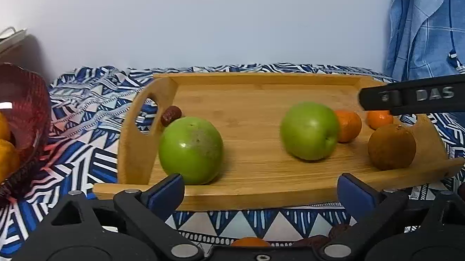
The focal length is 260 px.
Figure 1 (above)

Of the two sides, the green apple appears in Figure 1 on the right.
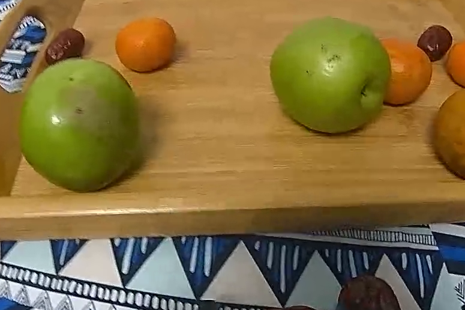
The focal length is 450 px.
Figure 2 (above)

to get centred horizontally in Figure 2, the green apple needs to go left.
